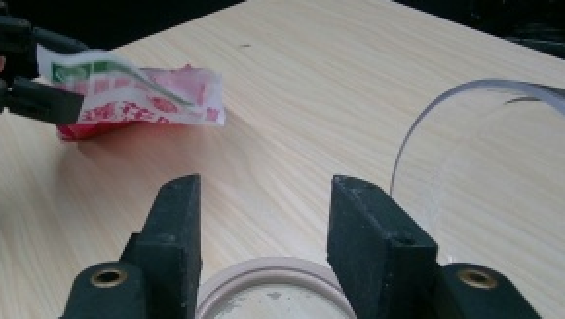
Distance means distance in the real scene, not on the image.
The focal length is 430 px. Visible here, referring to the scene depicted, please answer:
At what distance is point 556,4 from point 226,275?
201.2 cm

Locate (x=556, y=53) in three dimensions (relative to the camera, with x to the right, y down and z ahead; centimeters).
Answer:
(95.4, -37.1, 164.0)

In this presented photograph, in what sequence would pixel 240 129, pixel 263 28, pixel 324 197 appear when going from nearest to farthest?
1. pixel 324 197
2. pixel 240 129
3. pixel 263 28

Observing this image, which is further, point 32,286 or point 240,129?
point 240,129

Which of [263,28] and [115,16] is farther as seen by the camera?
[115,16]

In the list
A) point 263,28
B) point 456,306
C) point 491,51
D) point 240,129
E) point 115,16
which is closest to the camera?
point 456,306

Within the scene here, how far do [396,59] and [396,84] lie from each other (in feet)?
0.166

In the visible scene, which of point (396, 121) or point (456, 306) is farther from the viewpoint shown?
point (396, 121)

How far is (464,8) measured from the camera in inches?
62.44

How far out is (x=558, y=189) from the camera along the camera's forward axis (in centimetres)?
33.2

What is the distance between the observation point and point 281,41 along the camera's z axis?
516mm

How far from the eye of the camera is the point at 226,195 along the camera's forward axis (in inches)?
12.84

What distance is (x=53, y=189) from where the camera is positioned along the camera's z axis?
1.088 feet

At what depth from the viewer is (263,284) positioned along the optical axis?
0.171m

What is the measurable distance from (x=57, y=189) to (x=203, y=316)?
0.240 m

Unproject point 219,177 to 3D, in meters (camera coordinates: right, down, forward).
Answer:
(-0.052, 0.015, 0.340)

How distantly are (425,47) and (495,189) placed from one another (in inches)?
8.62

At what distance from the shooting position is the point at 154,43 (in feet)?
1.714

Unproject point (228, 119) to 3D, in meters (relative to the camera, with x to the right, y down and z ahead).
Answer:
(-0.052, -0.038, 0.400)

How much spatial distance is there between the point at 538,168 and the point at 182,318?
1.141 feet

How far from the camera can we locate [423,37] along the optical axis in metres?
0.514

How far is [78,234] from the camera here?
11.65 inches

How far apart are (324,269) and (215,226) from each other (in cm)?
15.1
